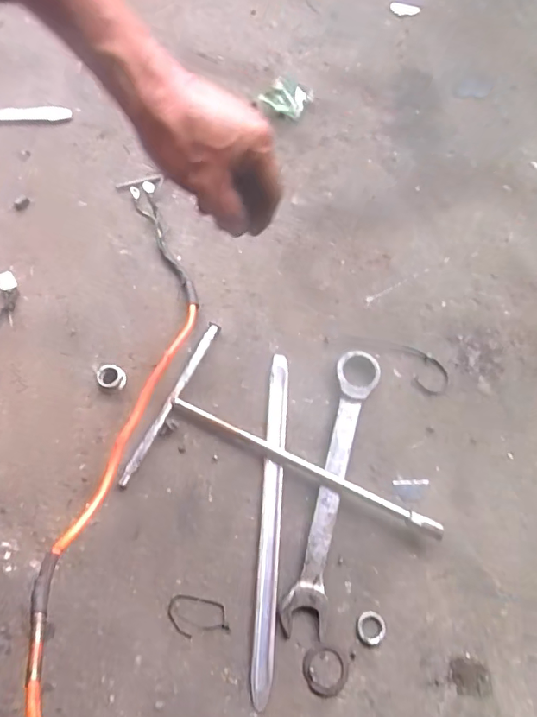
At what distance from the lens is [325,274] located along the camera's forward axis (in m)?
0.531

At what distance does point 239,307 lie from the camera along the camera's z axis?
0.510 meters

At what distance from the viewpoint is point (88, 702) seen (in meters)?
0.361

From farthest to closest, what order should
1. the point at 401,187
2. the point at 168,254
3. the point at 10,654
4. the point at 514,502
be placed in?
the point at 401,187
the point at 168,254
the point at 514,502
the point at 10,654

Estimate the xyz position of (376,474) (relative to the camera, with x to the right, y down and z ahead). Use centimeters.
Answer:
(10.0, 10.7, 45.8)

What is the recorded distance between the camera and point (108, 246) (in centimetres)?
52.9

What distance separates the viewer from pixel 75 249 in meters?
0.526

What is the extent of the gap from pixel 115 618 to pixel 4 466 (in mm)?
165

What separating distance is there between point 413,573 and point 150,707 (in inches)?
9.24

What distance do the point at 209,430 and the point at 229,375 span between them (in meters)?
0.058

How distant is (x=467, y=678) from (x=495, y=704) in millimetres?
29

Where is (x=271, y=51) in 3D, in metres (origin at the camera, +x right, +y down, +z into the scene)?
(0.004, -0.410, 0.662)

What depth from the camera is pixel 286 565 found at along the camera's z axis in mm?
423

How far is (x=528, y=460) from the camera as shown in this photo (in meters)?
0.474

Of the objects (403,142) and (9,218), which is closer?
(9,218)

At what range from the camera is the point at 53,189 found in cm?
54.9

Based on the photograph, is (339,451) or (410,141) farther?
(410,141)

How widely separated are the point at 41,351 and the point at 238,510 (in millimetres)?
244

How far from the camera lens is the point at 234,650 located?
397 millimetres

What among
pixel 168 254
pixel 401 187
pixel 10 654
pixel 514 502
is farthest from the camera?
pixel 401 187

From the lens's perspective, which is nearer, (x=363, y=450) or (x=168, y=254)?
(x=363, y=450)

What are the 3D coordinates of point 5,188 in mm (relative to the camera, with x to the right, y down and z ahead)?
(-289, -187, 545)

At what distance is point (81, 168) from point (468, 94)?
491 mm
